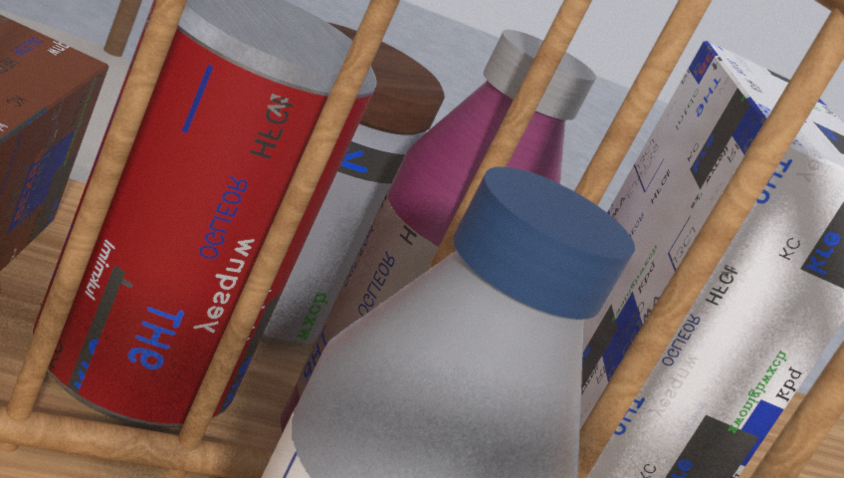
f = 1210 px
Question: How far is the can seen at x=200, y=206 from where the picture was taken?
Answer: 326 millimeters

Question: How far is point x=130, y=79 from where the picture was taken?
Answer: 284 millimeters

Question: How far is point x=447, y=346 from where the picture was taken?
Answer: 210 millimeters

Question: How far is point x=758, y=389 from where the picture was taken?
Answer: 293 millimeters

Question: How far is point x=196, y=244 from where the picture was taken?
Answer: 330 millimeters

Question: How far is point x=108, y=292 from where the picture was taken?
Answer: 340 millimeters

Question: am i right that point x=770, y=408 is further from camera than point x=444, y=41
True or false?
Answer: False

